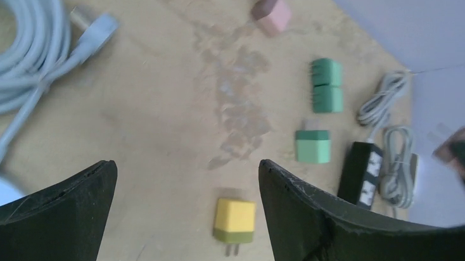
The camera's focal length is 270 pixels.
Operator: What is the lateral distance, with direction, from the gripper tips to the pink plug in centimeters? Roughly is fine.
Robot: right by 10 cm
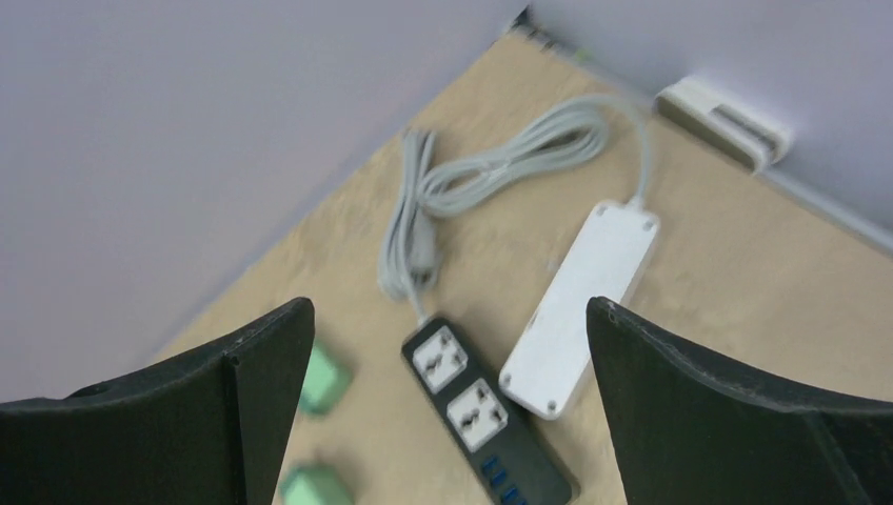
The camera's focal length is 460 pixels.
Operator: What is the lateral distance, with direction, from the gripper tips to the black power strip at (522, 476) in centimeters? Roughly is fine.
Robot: right by 4 cm
